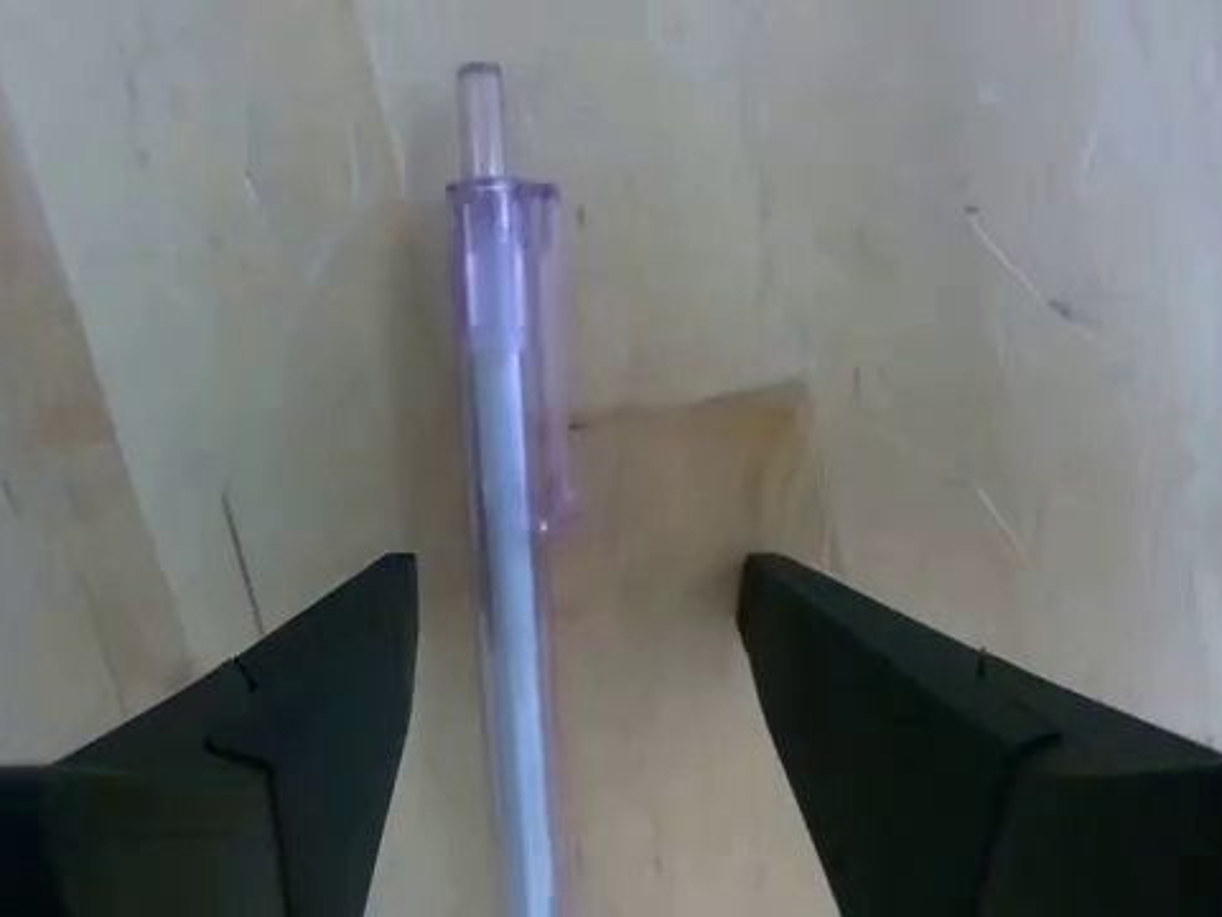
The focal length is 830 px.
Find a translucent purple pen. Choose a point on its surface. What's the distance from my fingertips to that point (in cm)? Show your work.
Where the fingertips would meet: at (602, 600), depth ≈ 10.9 cm
Translucent purple pen: at (507, 245), depth ≈ 9.8 cm
Forward = object depth - fingertip depth = 9.8 - 10.9 = -1.1 cm
Right of the fingertips ≈ -1.2 cm
Down from the fingertips ≈ -4.4 cm
Straight-line distance = √(forward² + right² + down²) = √((-1.1)² + (-1.2)² + (-4.4)²) = 4.7 cm
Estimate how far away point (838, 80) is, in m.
0.096
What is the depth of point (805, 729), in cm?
9.0
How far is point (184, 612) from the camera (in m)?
0.114
